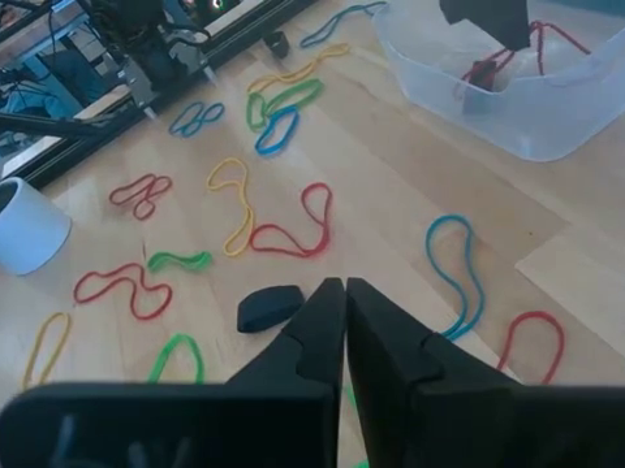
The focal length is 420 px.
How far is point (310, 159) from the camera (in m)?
0.42
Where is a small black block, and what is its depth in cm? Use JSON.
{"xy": [268, 308], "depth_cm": 30.5}
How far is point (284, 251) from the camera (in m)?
0.36
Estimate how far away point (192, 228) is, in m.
0.43
